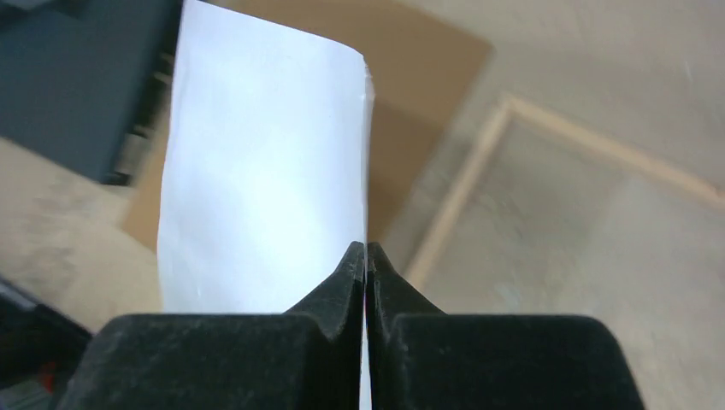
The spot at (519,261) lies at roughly 386 millimeters from the camera.
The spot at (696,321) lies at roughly 354 millimeters from the camera.
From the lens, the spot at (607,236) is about 369 millimeters away.
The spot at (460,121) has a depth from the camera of 397 millimeters.
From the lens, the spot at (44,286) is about 504 millimeters away.
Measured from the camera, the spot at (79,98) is 440 millimeters away.
